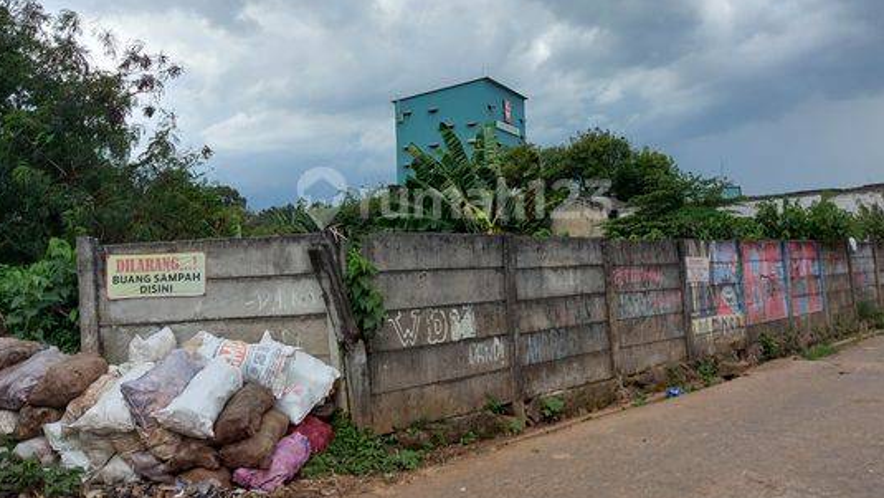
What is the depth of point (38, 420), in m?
6.16
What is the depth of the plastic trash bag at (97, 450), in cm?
586.7
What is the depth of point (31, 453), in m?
6.09
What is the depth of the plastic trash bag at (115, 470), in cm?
580.5
